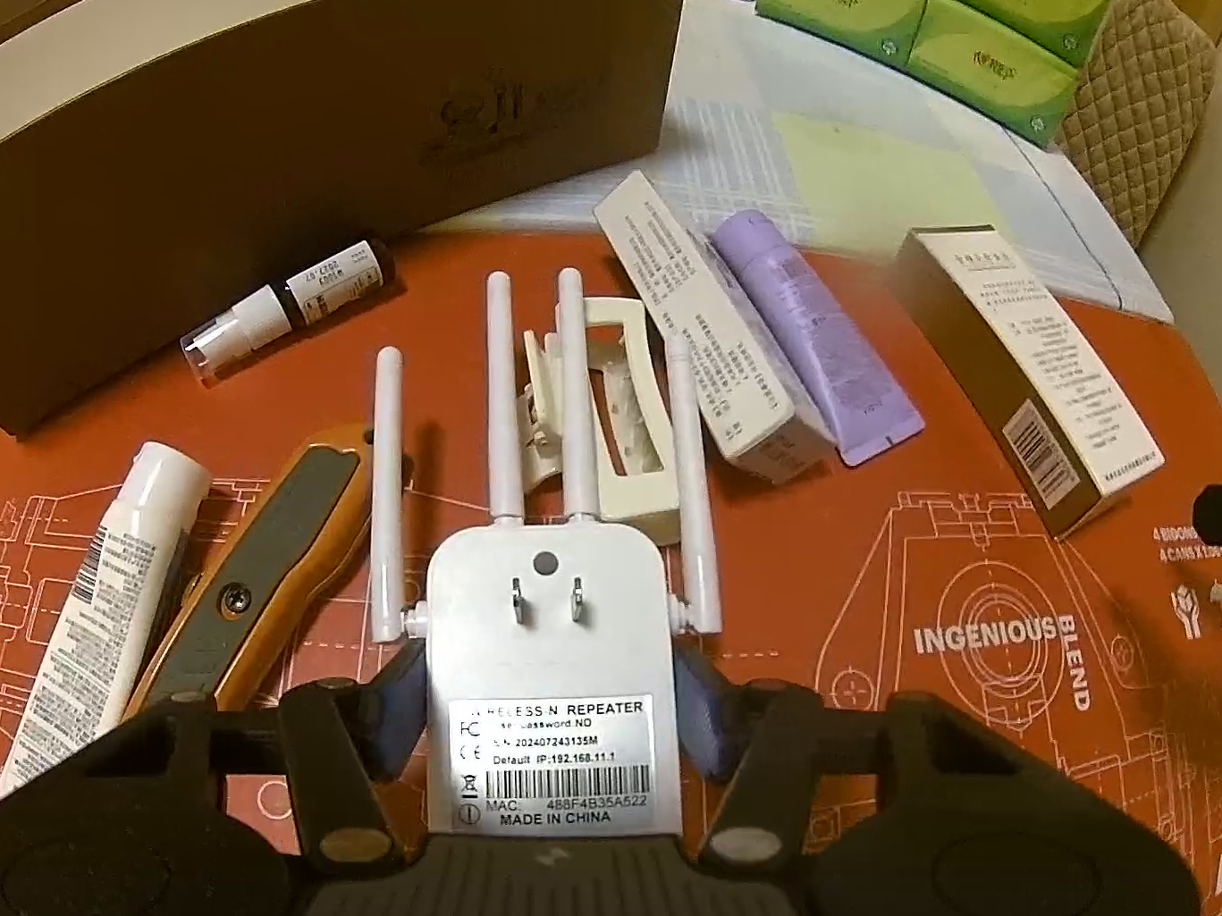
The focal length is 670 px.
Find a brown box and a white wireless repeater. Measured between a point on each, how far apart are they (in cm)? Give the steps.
Brown box: pixel (243, 100), depth ~ 17.4 cm
White wireless repeater: pixel (551, 625), depth ~ 14.3 cm
Gap in the image plane ~ 18.6 cm
Depth gap = 17.4 - 14.3 = 3.1 cm
Total distance = sqrt(gap in the image plane**2 + depth gap**2) = sqrt(18.6**2 + 3.1**2) = 18.9 cm
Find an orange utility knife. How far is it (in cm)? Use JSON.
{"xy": [298, 543], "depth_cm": 18.1}
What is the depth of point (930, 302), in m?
0.248
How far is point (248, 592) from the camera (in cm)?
17.3
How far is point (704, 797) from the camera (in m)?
0.162
